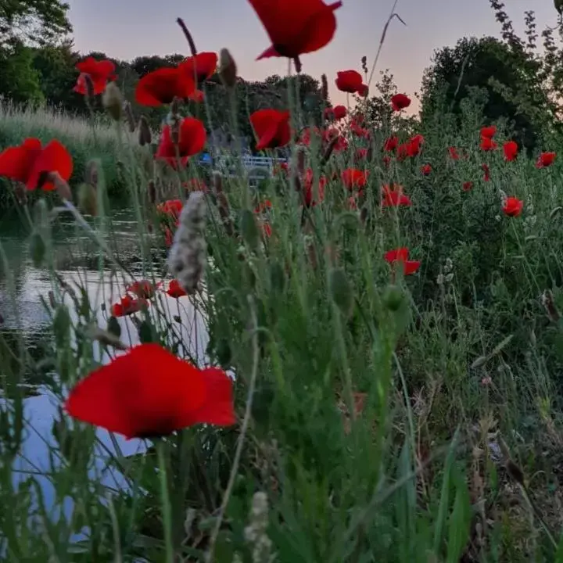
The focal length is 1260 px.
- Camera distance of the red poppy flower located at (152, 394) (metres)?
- 0.539 metres
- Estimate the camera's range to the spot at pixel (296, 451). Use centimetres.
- 77.8 centimetres
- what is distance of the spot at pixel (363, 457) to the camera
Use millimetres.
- 698 millimetres
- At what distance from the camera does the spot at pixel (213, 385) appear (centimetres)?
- 57.2 centimetres
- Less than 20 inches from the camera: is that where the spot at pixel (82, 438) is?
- no
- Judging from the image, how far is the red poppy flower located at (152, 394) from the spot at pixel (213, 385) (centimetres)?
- 4.1 centimetres
